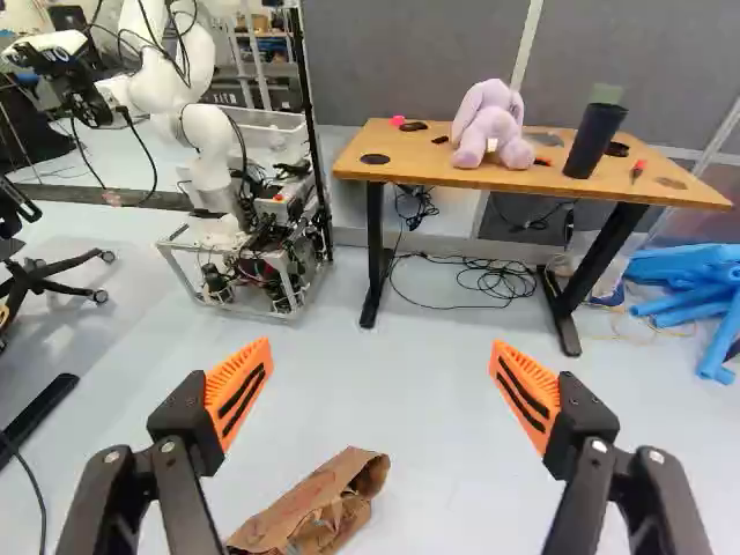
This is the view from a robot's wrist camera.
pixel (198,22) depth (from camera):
0.777 meters
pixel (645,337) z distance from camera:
1.213 meters
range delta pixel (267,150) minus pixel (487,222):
-0.420 meters
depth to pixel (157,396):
1.022 meters
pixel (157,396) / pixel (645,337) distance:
2.031 meters
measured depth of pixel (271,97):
2.950 meters
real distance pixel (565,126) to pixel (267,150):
1.234 meters
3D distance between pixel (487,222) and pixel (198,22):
1.376 meters
